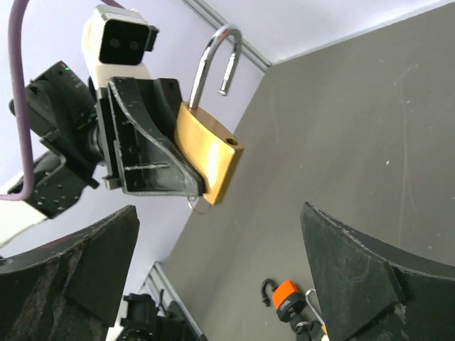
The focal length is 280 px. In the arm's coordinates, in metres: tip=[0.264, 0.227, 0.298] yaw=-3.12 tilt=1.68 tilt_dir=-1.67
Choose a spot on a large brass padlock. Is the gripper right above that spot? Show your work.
Large brass padlock: pixel (207, 145)
Where the gripper would land: (436, 338)
Gap right in the picture ≈ -0.002 m
Gap up in the picture ≈ 0.054 m
Picture right, in the arm's axes = (cos(yaw), sin(yaw)) = (cos(-3.12), sin(-3.12)) = (-1.000, -0.022)
Picture up, in the arm's axes = (-sin(yaw), cos(yaw)) = (0.022, -1.000)
Move = gap right × picture right + gap up × picture up = -0.002 × (-1.000, -0.022) + 0.054 × (0.022, -1.000) = (0.003, -0.054) m
Target = tip + move = (0.264, 0.227) + (0.003, -0.054) = (0.267, 0.173) m
Length of the move = √(0.003² + (-0.054)²) = 0.054 m
Lined up (within 0.02 m)? 0.054 ≥ 0.02, so no
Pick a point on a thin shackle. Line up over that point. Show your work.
Thin shackle: pixel (228, 30)
Where the gripper would land: (436, 338)
Gap right in the picture ≈ 0.051 m (measured parallel to the ground, though from here the point appears left of the landing spot)
Gap up in the picture ≈ 0.105 m
Picture right, in the arm's axes = (cos(yaw), sin(yaw)) = (cos(-3.12), sin(-3.12)) = (-1.000, -0.022)
Picture up, in the arm's axes = (-sin(yaw), cos(yaw)) = (0.022, -1.000)
Move = gap right × picture right + gap up × picture up = 0.051 × (-1.000, -0.022) + 0.105 × (0.022, -1.000) = (-0.049, -0.106) m
Target = tip + move = (0.264, 0.227) + (-0.049, -0.106) = (0.215, 0.121) m
Length of the move = √((-0.049)² + (-0.106)²) = 0.117 m
Lined up before the move (within 0.02 m)? 0.117 ≥ 0.02, so no
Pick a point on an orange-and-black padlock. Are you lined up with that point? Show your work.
Orange-and-black padlock: pixel (289, 302)
Where the gripper would land: (436, 338)
Gap right in the picture ≈ -0.147 m
Gap up in the picture ≈ 0.078 m
Picture right, in the arm's axes = (cos(yaw), sin(yaw)) = (cos(-3.12), sin(-3.12)) = (-1.000, -0.022)
Picture up, in the arm's axes = (-sin(yaw), cos(yaw)) = (0.022, -1.000)
Move = gap right × picture right + gap up × picture up = -0.147 × (-1.000, -0.022) + 0.078 × (0.022, -1.000) = (0.149, -0.075) m
Target = tip + move = (0.264, 0.227) + (0.149, -0.075) = (0.413, 0.152) m
Length of the move = √(0.149² + (-0.075)²) = 0.167 m
Lined up (within 0.02 m)? 0.167 ≥ 0.02, so no
